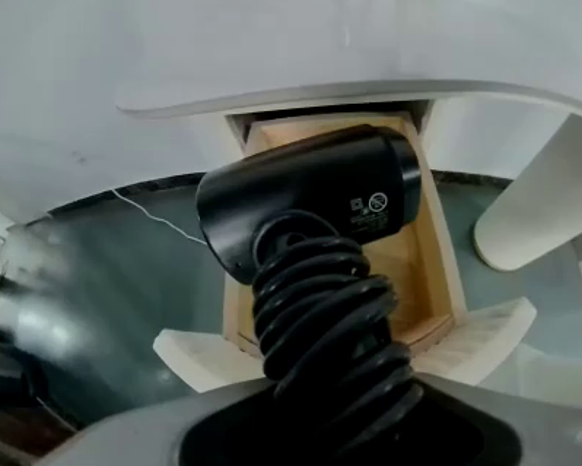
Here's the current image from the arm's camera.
How far is point 264,297 from where the picture was taken in cm?
9.6 cm.

Point 185,251 and point 547,151: which of them is farther from the lens?
Point 185,251.

Quick one: how much further out is point 468,173 than point 518,250 in cm?
29.4 cm.

Point 184,143 and point 181,272: which is further from the camera?
Point 181,272.

